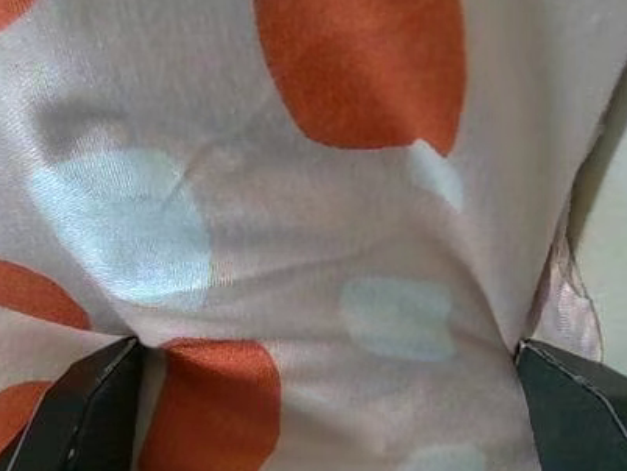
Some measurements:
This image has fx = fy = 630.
Pixel (326, 95) is at a depth of 82 mm.
Of the pair pixel (373, 3) and pixel (184, 209), the one farther out is pixel (184, 209).
The image puts pixel (109, 386) at a depth of 95 mm.
The estimated distance from pixel (109, 386) to pixel (403, 141) is 57 mm.
Pixel (403, 141) appears at a camera distance of 87 mm.
